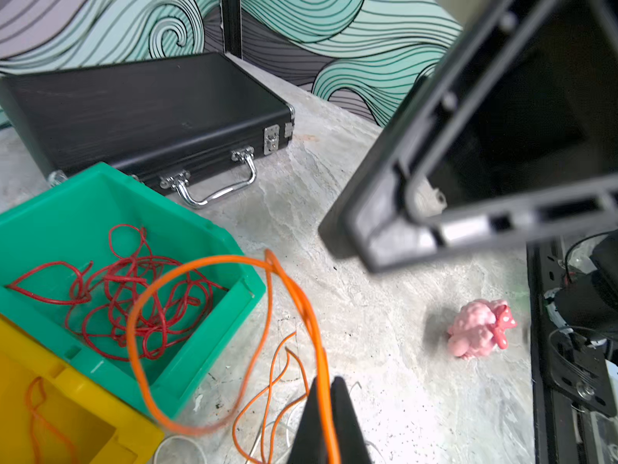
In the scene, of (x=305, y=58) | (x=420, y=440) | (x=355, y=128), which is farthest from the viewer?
(x=305, y=58)

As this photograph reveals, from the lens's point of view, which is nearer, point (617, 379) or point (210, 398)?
point (210, 398)

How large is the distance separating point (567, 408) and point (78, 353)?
425 mm

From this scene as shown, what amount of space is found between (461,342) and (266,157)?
0.35 meters

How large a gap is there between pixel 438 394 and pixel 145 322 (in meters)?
0.28

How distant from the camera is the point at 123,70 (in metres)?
0.38

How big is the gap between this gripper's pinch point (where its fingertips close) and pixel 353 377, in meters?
0.17

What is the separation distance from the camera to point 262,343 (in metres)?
0.25

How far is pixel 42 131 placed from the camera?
0.28 m

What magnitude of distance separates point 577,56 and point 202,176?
36.1 cm

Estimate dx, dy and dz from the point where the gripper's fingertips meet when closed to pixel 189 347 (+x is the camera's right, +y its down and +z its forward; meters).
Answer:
(-0.093, 0.027, 0.106)

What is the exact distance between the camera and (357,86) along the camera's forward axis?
58.9 cm

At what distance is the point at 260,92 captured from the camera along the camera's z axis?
1.339 ft

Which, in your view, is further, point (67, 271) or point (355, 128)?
point (355, 128)

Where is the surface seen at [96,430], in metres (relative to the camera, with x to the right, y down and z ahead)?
(-0.153, 0.134, 0.195)

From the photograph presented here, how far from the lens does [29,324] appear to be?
16.3 cm

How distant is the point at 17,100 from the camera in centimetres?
30.7

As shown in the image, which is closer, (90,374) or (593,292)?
(90,374)

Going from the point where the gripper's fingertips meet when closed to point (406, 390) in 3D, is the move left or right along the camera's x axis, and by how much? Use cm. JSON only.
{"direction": "right", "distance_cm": 8.9}

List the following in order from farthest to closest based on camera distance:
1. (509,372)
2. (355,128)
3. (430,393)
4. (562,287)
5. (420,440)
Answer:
1. (355,128)
2. (562,287)
3. (509,372)
4. (430,393)
5. (420,440)

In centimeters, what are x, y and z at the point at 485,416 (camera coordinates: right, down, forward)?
(17.1, 16.6, 23.6)

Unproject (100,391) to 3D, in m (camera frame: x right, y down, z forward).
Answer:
(-0.119, 0.085, 0.155)

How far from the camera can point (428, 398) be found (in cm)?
24.0

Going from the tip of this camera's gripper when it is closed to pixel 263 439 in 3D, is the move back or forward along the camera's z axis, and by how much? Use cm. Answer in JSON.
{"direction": "forward", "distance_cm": 11.3}

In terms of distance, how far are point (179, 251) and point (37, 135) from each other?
18.0 cm

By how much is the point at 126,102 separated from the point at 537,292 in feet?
1.91

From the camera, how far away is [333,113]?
21.48 inches
